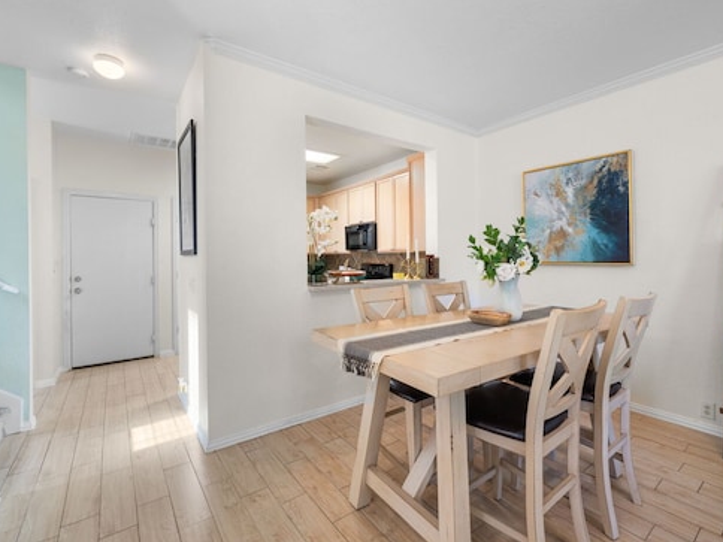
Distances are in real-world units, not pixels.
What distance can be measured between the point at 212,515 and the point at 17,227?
2.45 m

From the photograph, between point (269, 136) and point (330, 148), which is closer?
point (269, 136)

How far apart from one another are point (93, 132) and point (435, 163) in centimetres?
353

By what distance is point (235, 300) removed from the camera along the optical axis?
2.28m

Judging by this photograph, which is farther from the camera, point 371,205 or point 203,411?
point 371,205

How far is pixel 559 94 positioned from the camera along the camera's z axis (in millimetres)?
2715

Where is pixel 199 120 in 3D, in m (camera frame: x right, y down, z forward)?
(-1.04, -0.99, 2.23)

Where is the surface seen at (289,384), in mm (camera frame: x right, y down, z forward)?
(-505, 794, 2508)

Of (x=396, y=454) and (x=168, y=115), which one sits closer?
(x=396, y=454)

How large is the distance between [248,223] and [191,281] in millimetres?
725

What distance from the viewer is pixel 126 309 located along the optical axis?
13.7 ft

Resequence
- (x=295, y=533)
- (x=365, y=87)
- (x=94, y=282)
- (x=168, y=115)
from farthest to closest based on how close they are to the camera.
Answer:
(x=94, y=282)
(x=168, y=115)
(x=365, y=87)
(x=295, y=533)

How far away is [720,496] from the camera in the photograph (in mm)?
1642

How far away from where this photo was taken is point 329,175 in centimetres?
562

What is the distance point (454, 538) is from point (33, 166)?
14.0 feet

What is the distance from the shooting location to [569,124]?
2.79m

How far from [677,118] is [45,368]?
5576mm

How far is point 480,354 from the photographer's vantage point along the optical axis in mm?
1270

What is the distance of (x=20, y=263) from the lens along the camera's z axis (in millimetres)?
2600

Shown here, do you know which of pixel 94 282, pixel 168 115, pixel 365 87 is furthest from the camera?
pixel 94 282

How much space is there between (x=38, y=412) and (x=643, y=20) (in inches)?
193

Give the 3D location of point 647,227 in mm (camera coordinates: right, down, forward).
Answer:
(2113, -327, 2402)

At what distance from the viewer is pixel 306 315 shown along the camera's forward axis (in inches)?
102
